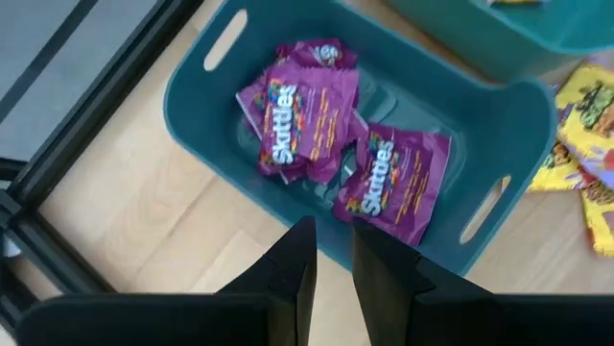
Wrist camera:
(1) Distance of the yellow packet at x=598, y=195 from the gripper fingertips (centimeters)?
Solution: 22.7
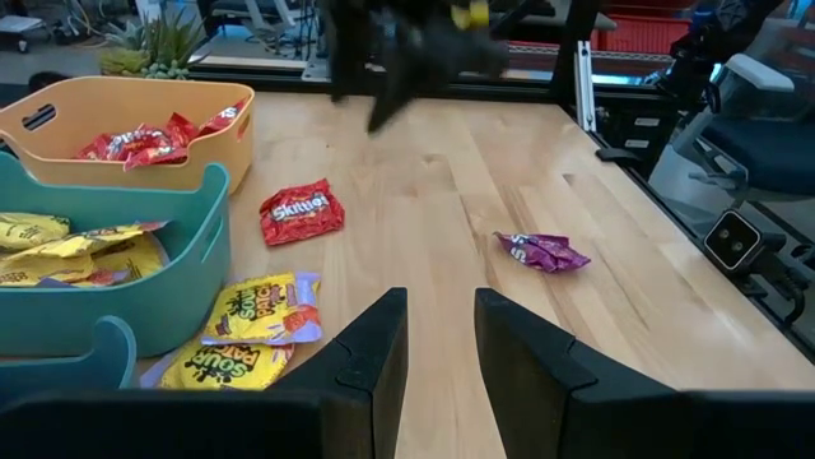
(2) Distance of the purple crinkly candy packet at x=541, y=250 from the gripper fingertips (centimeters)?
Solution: 28.4
